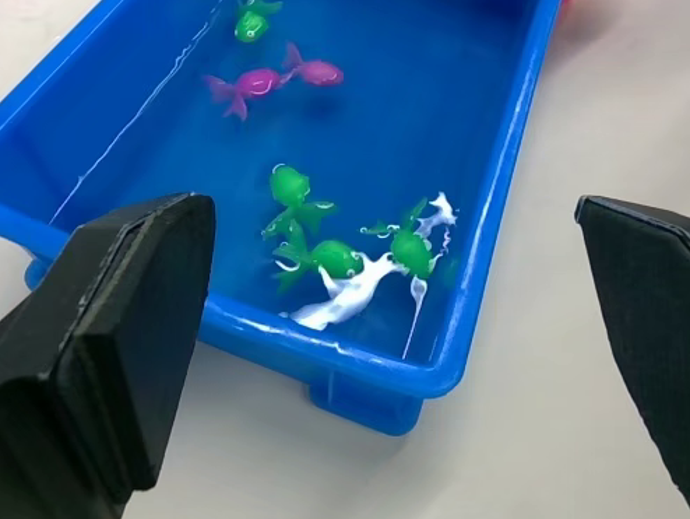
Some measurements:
### Quick one: depth of the spot at pixel (90, 512)?
0.067 m

### Quick one: depth of the spot at pixel (34, 298)?
0.062 m

### Quick one: depth of the spot at pixel (243, 283)?
0.244 m

### Quick one: depth of the spot at pixel (507, 115)?
0.228 m

### Quick one: depth of the spot at pixel (0, 116)?
0.206 m

### Quick one: depth of the spot at pixel (280, 328)?
0.182 m

